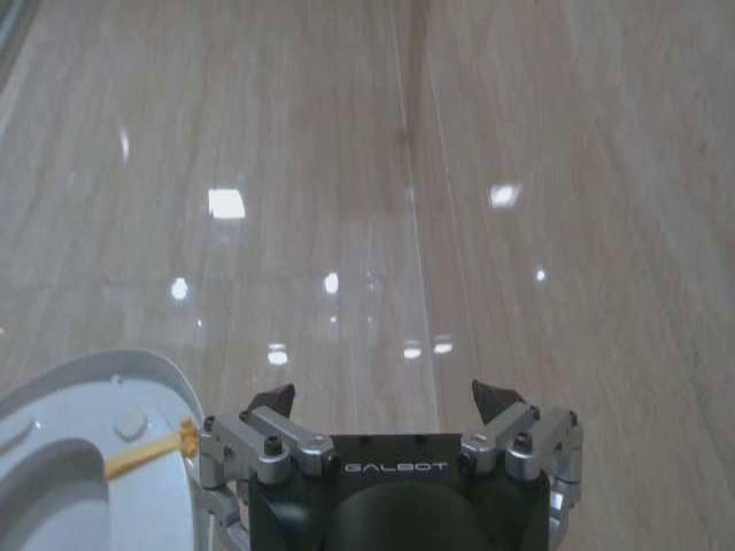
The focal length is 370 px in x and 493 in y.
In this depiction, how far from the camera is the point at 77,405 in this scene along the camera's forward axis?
418 millimetres

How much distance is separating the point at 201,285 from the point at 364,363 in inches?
14.50

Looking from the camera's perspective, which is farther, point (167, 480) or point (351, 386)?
point (351, 386)

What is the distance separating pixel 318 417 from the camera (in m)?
0.696

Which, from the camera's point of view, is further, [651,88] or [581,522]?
[581,522]

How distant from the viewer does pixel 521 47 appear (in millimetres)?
356

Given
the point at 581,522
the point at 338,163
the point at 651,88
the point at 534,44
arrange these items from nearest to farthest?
the point at 651,88
the point at 581,522
the point at 534,44
the point at 338,163

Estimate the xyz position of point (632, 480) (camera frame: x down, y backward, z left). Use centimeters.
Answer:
(9.1, -22.5, -15.9)

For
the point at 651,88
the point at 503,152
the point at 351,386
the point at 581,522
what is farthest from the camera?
the point at 351,386

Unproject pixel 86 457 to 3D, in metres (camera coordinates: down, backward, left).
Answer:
(0.143, -0.401, 0.316)

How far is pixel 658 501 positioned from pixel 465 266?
0.347 metres

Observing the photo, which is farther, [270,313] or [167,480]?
[270,313]

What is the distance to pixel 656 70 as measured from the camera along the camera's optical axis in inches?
8.09

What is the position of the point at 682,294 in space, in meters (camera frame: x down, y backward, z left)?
(0.004, -0.191, -0.161)

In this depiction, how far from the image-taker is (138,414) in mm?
409

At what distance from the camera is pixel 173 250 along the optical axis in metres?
0.806

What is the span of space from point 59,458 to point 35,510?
0.137 feet

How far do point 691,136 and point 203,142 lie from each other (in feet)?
3.152

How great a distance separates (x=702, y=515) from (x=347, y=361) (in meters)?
0.596

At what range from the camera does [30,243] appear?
0.792 m

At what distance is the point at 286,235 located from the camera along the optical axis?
32.87 inches

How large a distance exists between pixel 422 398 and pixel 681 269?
1.819 ft

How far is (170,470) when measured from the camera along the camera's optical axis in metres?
0.377
